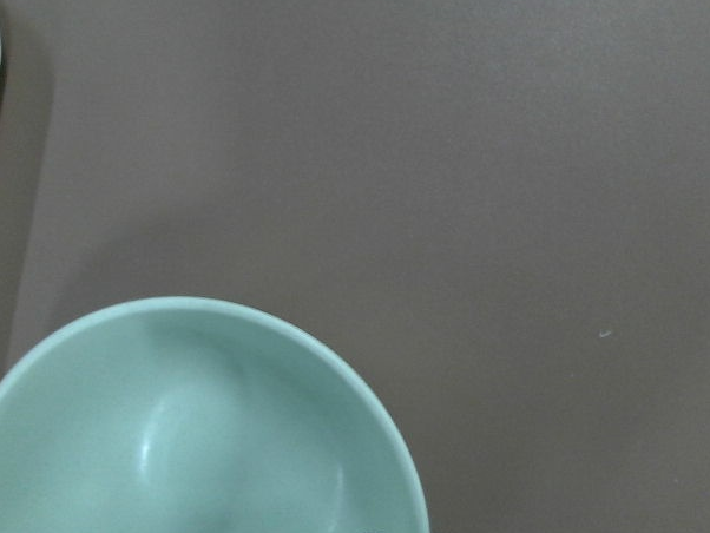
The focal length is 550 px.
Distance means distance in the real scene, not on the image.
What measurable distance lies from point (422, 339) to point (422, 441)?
0.037m

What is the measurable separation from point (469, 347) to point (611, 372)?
0.050 metres

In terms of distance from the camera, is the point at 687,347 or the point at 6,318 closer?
the point at 687,347

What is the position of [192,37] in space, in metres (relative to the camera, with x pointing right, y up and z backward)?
(-0.060, 0.084, -0.201)

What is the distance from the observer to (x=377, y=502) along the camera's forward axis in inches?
7.53

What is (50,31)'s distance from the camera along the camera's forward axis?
206 mm

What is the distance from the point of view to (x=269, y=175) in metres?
0.200

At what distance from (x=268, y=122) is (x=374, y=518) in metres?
0.147

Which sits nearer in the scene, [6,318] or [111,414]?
[111,414]

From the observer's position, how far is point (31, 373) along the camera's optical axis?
0.172m

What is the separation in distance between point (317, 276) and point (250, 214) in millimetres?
34

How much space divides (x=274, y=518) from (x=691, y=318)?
0.164 m

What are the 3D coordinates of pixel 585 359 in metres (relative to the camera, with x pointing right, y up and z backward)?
(0.081, -0.033, -0.191)

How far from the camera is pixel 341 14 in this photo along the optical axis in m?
0.197

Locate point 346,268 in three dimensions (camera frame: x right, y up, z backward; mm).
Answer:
(-3, -1, -198)

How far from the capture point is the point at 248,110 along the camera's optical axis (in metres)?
0.200

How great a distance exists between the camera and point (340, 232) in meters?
0.198

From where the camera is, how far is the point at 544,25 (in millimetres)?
191

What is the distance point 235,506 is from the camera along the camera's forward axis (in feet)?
0.651

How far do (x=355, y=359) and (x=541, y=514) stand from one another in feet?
0.282
